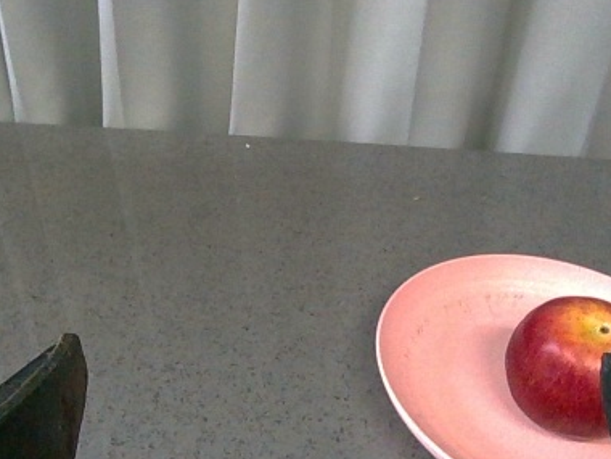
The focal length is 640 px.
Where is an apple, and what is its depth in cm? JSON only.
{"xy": [561, 361], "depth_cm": 35.4}
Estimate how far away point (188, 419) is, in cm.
39.4
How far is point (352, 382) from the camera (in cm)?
42.1
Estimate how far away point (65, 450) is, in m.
0.093
